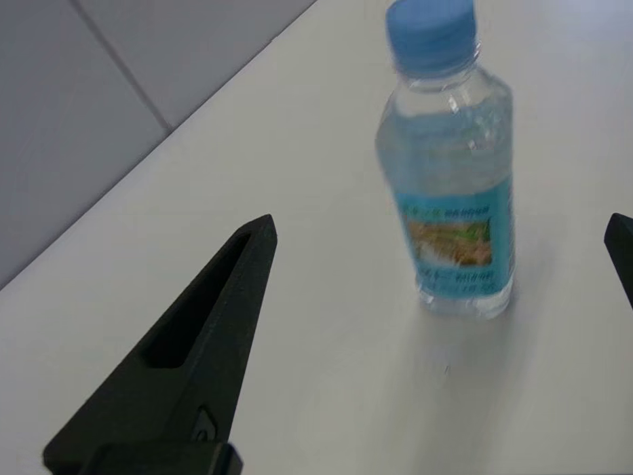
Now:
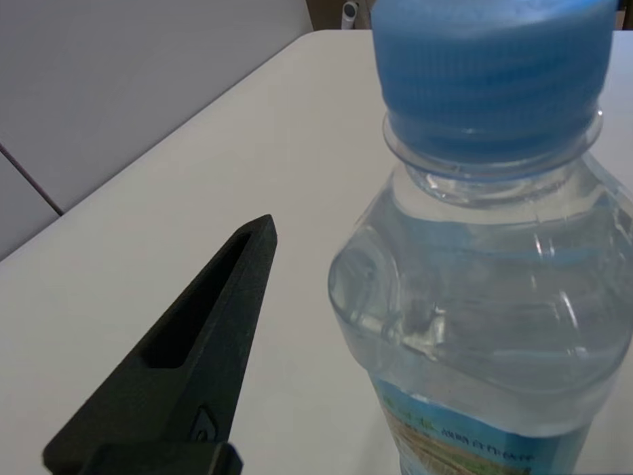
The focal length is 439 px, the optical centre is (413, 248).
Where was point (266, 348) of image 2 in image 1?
[327, 210]
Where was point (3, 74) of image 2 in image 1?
[132, 26]
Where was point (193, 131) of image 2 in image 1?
[255, 68]
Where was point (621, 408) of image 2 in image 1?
[552, 235]
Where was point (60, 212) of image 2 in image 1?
[167, 130]
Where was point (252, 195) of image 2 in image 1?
[307, 114]
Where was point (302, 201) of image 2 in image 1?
[345, 117]
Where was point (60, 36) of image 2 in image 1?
out of view
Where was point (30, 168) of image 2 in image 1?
[149, 97]
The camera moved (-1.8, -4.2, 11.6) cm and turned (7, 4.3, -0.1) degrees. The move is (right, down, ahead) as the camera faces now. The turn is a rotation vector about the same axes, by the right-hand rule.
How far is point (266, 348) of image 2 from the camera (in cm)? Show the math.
Same point in image 1: (327, 210)
Lens distortion: small
With the camera's turn undone = (327, 210) rotated by (-7, -4.3, 0.1) degrees = (293, 263)
Shift in y = 263 - 348 = -85 px
Pixels from centre = 263 - 248 = 15 px
Depth = (focal length × move down - pixels from centre × move ahead) / shift = (439 × (-4.2) - 15 × 11.6) / (-85) = (-1843.8 - 174) / (-85) = -2017.8 / (-85) = 23.7 cm
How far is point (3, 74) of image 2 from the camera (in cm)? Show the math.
Same point in image 1: (132, 26)
Lens distortion: small
With the camera's turn undone = (132, 26) rotated by (-7, -4.3, 0.1) degrees = (100, 80)
Shift in x = 100 - 3 = 97 px
Pixels from centre = 100 - 413 = -313 px
Depth = (focal length × move right - pixels from centre × move ahead) / shift = (439 × (-1.8) - (-313) × 11.6) / 97 = (-790.2 - (-3630.8)) / 97 = 2840.6 / 97 = 29.3 cm
